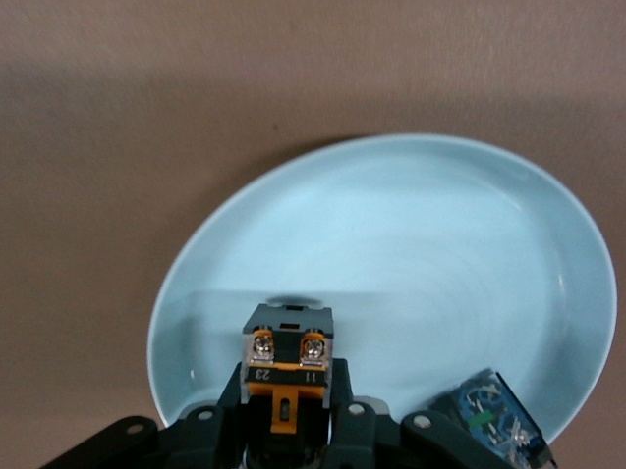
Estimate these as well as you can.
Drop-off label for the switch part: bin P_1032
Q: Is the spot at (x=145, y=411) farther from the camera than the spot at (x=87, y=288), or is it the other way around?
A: spot at (x=145, y=411)
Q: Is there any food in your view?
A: No, there is no food in view.
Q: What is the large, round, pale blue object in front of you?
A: A plate
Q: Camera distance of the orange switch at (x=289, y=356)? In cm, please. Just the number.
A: 12.1
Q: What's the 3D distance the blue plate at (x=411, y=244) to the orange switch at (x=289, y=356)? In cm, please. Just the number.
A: 6.3
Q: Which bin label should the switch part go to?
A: Bin P_1032
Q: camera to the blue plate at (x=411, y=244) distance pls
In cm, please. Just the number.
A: 14.7
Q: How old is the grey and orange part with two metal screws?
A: I can't tell how old it is from the photo.
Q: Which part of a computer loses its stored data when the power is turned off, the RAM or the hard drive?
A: The RAM
